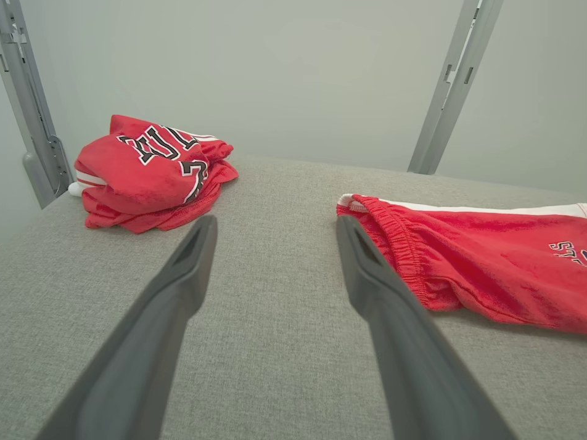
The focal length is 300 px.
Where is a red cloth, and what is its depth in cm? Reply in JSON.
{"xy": [155, 169], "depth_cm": 29.0}
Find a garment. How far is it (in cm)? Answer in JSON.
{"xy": [508, 260], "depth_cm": 24.0}
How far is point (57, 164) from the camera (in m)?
0.87
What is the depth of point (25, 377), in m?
0.19
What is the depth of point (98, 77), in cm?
74.1
